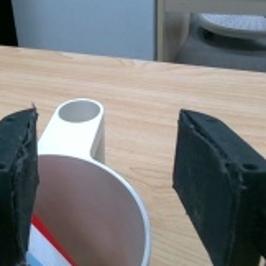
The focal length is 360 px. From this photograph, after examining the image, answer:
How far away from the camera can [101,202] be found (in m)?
0.14

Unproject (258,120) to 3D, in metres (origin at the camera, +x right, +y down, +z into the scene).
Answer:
(0.106, -0.011, 0.327)

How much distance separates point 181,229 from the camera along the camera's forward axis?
0.765ft

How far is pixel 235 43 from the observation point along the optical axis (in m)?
1.91

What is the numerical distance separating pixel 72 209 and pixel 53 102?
0.756 ft

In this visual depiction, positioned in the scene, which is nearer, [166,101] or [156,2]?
[166,101]

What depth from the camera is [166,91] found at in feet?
1.22

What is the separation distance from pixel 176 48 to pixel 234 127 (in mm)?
1538

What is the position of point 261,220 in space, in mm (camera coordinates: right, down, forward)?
(25, 17, 76)

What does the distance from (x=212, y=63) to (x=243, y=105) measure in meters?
1.44

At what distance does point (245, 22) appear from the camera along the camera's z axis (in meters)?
1.87

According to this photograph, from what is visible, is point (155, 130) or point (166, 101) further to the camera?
point (166, 101)

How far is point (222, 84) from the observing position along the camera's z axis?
0.38 meters

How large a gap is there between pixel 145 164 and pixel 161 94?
10.9 cm

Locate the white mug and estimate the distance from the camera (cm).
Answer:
(115, 247), 14.2 cm

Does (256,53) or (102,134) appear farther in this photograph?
(256,53)

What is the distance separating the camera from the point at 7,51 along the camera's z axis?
1.564 ft

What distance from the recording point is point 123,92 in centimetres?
37.2
